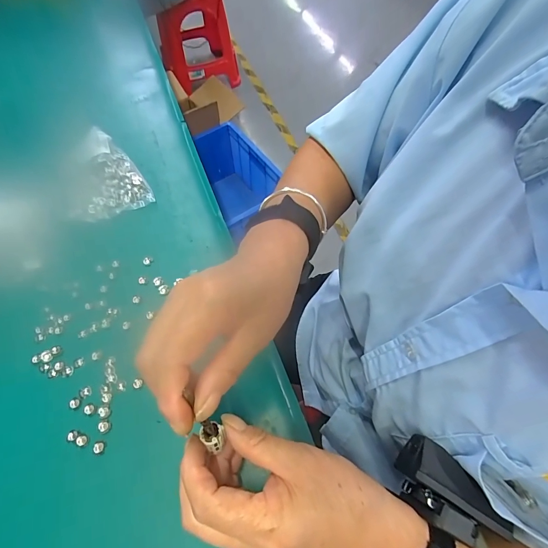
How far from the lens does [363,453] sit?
0.40 m

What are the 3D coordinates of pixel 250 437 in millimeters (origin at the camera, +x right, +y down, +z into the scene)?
(-15, 105, 217)

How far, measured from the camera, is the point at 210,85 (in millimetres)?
1378

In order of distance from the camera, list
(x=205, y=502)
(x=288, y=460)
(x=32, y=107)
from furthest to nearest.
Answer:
(x=32, y=107)
(x=288, y=460)
(x=205, y=502)

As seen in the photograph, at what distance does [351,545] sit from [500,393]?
12.1cm

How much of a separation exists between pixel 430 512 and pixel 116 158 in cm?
44.9

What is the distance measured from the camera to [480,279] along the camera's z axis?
0.638 feet

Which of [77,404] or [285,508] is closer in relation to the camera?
[285,508]

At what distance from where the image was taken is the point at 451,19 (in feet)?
0.71

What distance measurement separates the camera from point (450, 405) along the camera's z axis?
221 millimetres

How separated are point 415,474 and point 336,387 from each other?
21.4 centimetres

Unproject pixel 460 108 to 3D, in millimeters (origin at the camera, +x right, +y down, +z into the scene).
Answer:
(114, -102, 207)

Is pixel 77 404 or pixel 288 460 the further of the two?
pixel 77 404

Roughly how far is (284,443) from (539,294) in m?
0.17

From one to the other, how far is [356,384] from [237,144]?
1.10 metres

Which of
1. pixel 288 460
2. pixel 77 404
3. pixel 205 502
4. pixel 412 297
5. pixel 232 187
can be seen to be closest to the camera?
pixel 205 502

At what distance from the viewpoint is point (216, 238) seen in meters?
0.36

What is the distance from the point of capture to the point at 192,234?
36.7 centimetres

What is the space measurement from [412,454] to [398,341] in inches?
3.02

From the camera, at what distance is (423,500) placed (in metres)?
0.21

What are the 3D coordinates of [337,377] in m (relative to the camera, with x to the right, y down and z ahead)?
(0.080, 0.130, 0.423)

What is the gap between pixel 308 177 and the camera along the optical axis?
12.15 inches

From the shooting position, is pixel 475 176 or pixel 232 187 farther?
pixel 232 187
